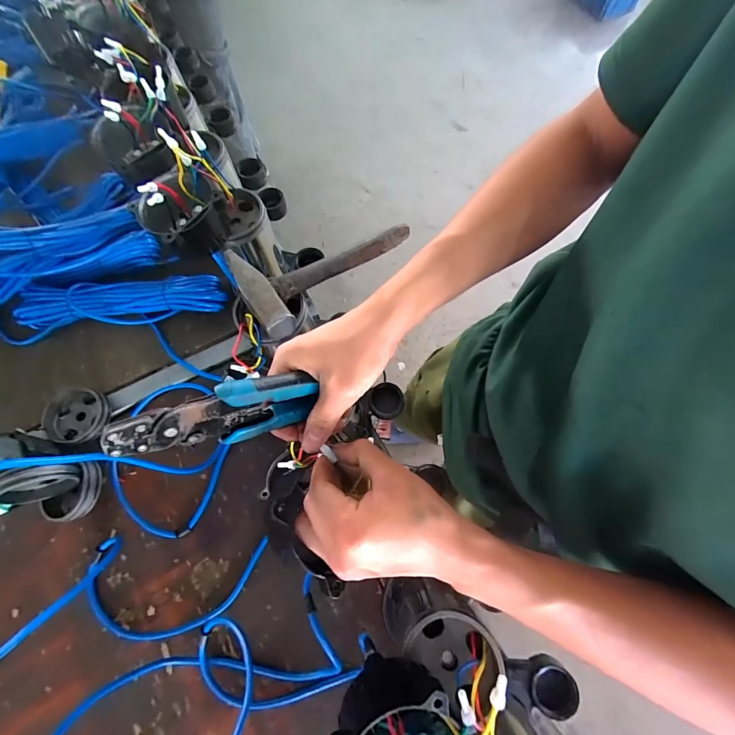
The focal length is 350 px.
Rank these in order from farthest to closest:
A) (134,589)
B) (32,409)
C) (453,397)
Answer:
1. (32,409)
2. (134,589)
3. (453,397)

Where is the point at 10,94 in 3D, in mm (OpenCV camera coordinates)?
(-792, -604, 776)

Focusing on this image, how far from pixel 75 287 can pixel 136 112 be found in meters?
0.314

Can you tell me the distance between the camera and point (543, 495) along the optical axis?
0.306 metres

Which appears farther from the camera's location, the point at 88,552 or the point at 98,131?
the point at 88,552

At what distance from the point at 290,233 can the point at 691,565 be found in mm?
2064

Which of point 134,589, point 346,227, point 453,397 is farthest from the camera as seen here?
point 346,227

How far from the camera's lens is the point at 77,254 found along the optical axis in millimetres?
615

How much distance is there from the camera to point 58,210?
0.677m

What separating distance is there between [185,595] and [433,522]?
1.520 feet

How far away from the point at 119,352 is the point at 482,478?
629 millimetres

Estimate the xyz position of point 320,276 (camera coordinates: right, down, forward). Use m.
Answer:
(-0.058, -0.113, 0.435)

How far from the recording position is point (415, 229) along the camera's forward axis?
70.51 inches

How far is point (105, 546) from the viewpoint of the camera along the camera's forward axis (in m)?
0.514

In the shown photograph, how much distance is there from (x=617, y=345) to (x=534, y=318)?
11.2cm

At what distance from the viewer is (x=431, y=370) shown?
1.969ft

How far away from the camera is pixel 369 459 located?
0.865 ft

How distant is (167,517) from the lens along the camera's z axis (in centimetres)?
53.3

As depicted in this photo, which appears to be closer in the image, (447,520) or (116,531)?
(447,520)

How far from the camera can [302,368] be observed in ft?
0.866

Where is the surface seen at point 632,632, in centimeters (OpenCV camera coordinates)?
(16.9, 16.8, 22.3)

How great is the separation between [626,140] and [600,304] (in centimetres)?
15.1

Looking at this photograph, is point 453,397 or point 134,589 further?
point 134,589
